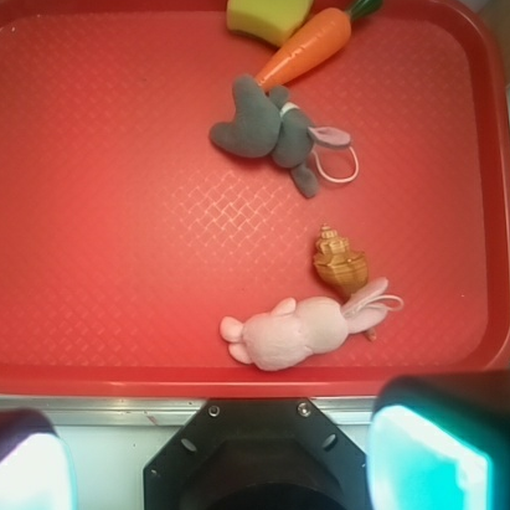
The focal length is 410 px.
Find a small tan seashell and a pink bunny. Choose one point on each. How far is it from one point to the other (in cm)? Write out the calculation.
Small tan seashell: at (340, 262), depth: about 26.1 cm
Pink bunny: at (298, 330), depth: about 25.2 cm
Gap in the image plane: about 5.1 cm
Depth gap = 26.1 - 25.2 = 0.9 cm
Total distance = sqrt(gap in the image plane^2 + depth gap^2) = sqrt(5.1^2 + 0.9^2) = 5.2 cm
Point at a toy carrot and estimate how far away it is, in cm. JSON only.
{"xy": [305, 49], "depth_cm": 27.9}
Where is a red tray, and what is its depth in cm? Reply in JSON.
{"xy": [97, 175], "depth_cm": 28.8}
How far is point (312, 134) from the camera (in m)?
0.254
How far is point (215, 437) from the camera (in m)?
0.265
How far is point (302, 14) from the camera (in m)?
0.275
